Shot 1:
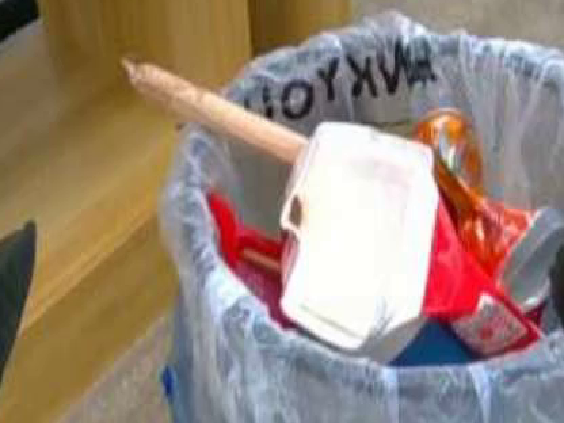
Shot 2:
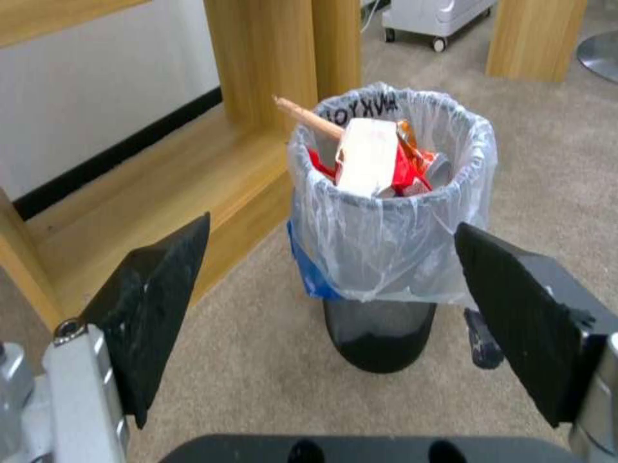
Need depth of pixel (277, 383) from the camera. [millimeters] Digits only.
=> 525
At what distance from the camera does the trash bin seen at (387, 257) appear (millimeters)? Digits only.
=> 369
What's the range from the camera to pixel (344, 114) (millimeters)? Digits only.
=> 500
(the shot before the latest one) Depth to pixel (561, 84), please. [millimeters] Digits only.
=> 404
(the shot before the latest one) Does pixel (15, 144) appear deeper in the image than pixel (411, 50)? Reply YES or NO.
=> YES
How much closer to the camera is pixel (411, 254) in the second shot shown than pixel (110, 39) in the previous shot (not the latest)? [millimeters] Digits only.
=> 467
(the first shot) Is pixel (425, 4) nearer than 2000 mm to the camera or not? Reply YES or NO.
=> YES
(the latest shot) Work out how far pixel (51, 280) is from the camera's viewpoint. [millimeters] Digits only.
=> 579
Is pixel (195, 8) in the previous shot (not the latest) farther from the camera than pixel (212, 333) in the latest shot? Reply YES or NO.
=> YES
